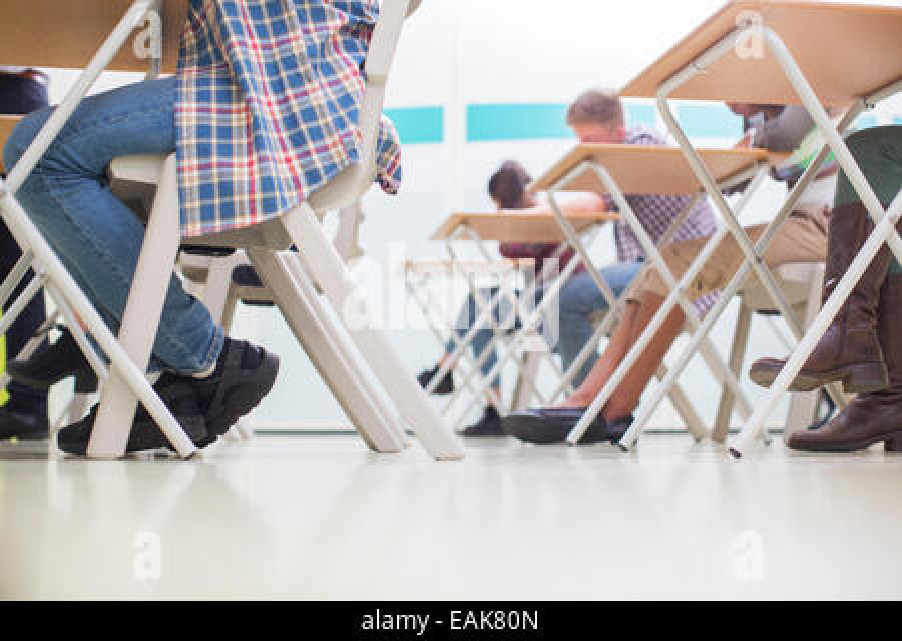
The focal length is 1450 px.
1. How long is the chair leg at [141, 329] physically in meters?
About 0.49 m.
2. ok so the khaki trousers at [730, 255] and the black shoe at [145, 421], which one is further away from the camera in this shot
the khaki trousers
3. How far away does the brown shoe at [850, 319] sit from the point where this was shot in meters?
About 2.54 m.
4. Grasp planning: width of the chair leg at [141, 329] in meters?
roughly 0.06 m
